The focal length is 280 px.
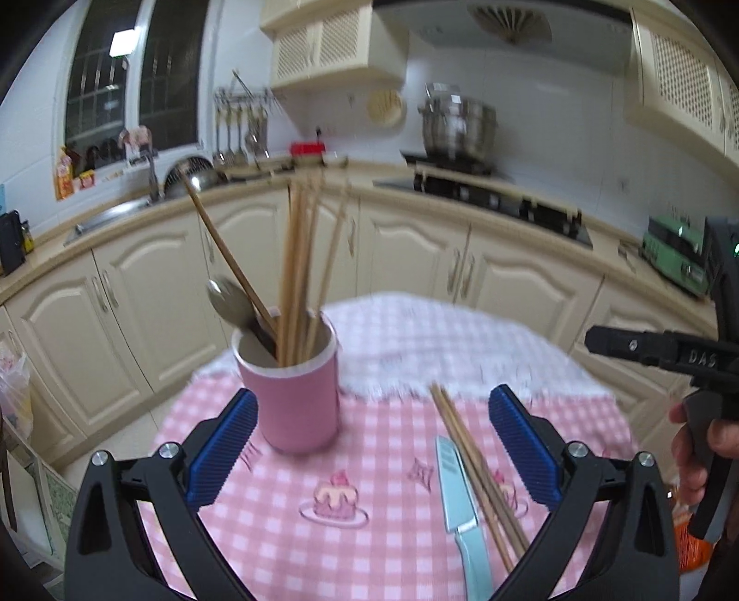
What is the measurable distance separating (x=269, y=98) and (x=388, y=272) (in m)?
1.373

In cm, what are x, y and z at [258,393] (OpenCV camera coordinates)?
(-8.2, 6.1, 18.9)

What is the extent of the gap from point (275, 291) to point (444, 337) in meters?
1.122

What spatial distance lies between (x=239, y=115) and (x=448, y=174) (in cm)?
126.8

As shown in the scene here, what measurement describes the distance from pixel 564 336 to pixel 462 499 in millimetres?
689

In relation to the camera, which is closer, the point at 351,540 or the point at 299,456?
the point at 351,540

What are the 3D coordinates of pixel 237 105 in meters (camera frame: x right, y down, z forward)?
(-0.770, -1.161, 1.171)

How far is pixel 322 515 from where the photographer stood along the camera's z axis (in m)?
0.185

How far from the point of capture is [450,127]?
81.4cm

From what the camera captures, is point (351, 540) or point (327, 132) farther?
point (327, 132)

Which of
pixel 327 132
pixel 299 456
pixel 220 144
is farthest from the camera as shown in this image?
pixel 327 132

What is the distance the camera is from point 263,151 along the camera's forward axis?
145.9 cm

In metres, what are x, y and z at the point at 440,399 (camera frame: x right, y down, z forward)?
(0.074, 0.097, 0.292)

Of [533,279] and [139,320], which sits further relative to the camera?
[139,320]

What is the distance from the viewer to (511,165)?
1.052m

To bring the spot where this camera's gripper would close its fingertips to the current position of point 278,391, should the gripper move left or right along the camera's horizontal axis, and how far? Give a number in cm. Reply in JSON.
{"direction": "left", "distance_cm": 6.5}

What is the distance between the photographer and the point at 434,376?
1.065 ft

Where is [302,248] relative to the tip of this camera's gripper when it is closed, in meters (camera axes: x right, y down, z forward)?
(-0.059, -0.086, 0.102)

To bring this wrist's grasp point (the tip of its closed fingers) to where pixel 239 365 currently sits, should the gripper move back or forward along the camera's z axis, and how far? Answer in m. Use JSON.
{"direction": "forward", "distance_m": 0.054}

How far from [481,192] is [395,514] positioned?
0.872 metres

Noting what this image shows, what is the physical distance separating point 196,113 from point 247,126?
0.340 metres

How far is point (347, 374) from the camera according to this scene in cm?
32.0

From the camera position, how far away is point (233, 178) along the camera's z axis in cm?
100.2

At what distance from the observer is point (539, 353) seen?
1.187 ft

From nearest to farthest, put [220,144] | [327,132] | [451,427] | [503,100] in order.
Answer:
[451,427] → [503,100] → [220,144] → [327,132]

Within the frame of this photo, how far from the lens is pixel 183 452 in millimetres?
64

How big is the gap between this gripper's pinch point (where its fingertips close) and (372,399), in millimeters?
175
